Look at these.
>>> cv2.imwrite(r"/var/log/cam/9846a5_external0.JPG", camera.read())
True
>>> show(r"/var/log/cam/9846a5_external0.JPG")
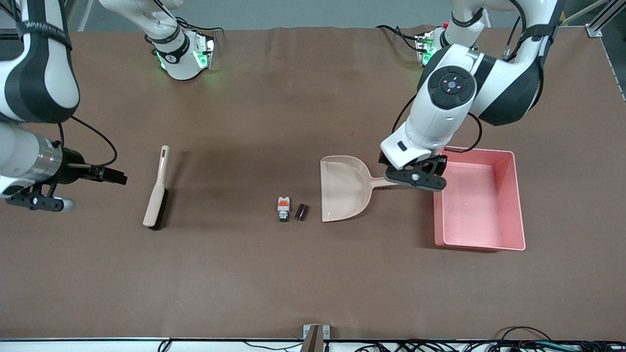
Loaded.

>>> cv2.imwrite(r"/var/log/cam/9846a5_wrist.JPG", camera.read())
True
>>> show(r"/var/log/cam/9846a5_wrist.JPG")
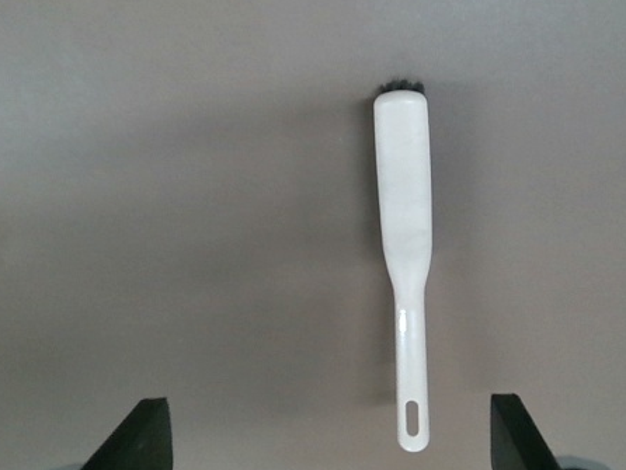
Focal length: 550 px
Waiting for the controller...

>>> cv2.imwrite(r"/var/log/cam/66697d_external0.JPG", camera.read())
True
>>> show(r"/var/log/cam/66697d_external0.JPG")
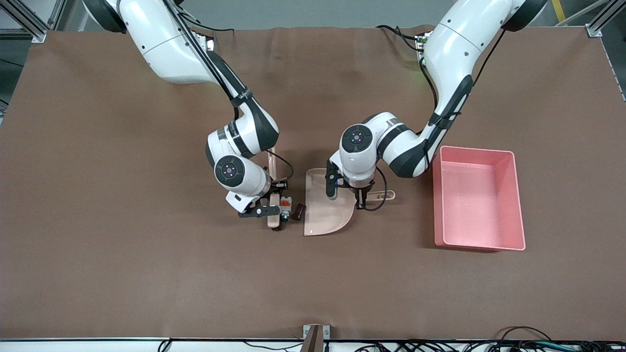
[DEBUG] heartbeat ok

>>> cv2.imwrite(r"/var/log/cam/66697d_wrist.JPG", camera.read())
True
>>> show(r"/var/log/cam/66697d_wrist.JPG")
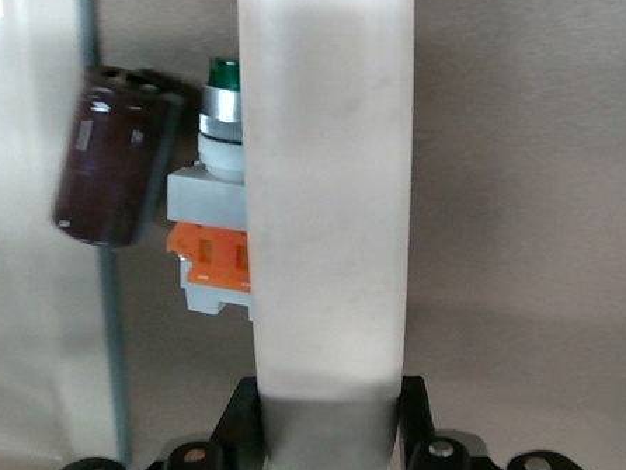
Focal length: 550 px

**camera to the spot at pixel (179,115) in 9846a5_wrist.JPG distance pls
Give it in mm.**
From the lens, the spot at pixel (179,115) in 9846a5_wrist.JPG is about 452 millimeters away.

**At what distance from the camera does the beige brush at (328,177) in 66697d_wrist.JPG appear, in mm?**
The distance from the camera to the beige brush at (328,177) in 66697d_wrist.JPG is 120 millimeters.

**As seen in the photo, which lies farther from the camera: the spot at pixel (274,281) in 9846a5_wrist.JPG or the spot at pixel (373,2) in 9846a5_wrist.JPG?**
Of the spot at pixel (274,281) in 9846a5_wrist.JPG and the spot at pixel (373,2) in 9846a5_wrist.JPG, the more distant from the viewpoint is the spot at pixel (274,281) in 9846a5_wrist.JPG.

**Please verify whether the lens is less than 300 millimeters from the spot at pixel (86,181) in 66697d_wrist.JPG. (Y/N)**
Y.

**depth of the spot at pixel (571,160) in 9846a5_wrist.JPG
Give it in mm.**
Looking through the camera, the spot at pixel (571,160) in 9846a5_wrist.JPG is about 414 millimeters away.

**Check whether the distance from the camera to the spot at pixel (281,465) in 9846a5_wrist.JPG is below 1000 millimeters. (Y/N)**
Y.

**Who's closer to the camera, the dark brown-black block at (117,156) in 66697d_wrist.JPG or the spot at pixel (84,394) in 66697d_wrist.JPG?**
Between the dark brown-black block at (117,156) in 66697d_wrist.JPG and the spot at pixel (84,394) in 66697d_wrist.JPG, the one more in the foreground is the dark brown-black block at (117,156) in 66697d_wrist.JPG.

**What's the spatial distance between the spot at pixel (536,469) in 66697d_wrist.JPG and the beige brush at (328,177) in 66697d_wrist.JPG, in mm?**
Going straight from the spot at pixel (536,469) in 66697d_wrist.JPG to the beige brush at (328,177) in 66697d_wrist.JPG covers 73 millimeters.

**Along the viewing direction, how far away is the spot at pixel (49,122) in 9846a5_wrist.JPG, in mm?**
The z-distance from the camera to the spot at pixel (49,122) in 9846a5_wrist.JPG is 471 millimeters.

